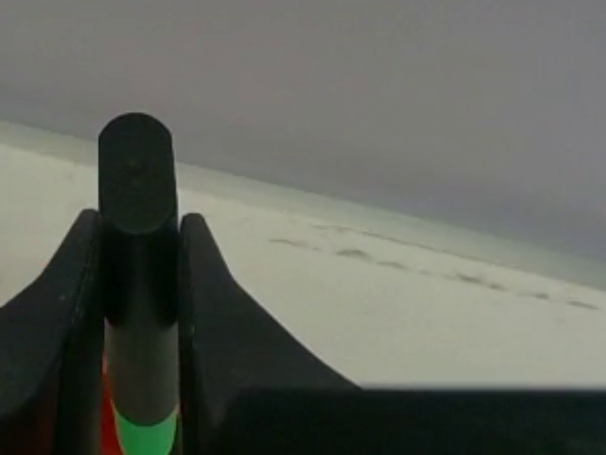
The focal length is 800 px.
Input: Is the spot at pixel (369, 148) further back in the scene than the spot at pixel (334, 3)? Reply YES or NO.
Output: YES
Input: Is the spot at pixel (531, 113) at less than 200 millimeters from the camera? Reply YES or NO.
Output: NO
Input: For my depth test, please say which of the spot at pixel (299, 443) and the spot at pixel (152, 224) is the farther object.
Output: It would be the spot at pixel (152, 224).
